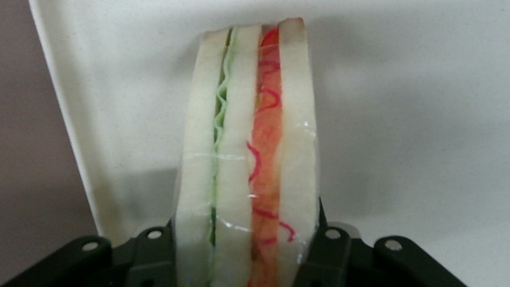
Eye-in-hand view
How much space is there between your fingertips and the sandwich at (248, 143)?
5.8 cm.
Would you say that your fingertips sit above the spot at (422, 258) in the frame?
Yes.
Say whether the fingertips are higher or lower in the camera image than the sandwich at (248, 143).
Lower.
